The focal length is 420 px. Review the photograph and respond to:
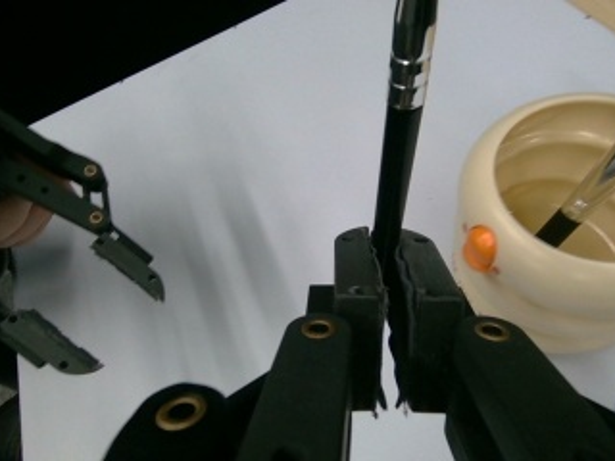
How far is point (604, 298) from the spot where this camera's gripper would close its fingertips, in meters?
0.098

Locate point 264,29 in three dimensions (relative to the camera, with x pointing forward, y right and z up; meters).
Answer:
(0.414, -0.042, 0.198)

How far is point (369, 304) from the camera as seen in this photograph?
2.98 inches

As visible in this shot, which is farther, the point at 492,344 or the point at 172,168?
the point at 172,168

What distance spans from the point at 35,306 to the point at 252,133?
213 mm

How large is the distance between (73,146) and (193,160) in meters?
0.133

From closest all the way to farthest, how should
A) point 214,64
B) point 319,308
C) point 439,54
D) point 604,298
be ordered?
point 319,308
point 604,298
point 439,54
point 214,64

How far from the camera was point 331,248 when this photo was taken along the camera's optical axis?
284 mm

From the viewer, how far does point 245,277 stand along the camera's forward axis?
0.291 metres

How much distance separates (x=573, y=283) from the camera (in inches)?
5.72

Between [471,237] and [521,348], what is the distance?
0.360 ft

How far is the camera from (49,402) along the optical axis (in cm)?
28.9

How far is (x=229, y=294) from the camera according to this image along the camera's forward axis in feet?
0.946

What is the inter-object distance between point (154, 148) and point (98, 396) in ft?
0.665

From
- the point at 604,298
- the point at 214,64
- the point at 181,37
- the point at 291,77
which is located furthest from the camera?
the point at 181,37

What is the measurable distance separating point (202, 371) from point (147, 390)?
39 millimetres

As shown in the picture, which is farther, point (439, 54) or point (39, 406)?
point (439, 54)

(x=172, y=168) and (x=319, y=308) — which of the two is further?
(x=172, y=168)

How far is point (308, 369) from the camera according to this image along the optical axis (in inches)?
2.39

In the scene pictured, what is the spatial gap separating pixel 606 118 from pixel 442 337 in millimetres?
162

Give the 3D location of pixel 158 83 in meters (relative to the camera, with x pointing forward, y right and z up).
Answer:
(0.414, -0.143, 0.143)

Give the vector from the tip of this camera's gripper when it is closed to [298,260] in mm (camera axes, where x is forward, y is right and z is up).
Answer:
(175, -22, -14)

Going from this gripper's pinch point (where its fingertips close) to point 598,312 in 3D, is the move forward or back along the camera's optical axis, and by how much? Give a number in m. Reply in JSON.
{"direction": "forward", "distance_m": 0.038}

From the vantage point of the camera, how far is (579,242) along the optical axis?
0.703 feet

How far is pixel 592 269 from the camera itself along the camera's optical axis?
14.2 cm

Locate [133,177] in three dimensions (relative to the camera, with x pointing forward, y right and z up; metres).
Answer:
(0.365, -0.147, 0.045)

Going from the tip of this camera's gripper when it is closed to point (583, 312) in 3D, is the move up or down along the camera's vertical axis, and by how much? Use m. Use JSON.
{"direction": "down", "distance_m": 0.025}
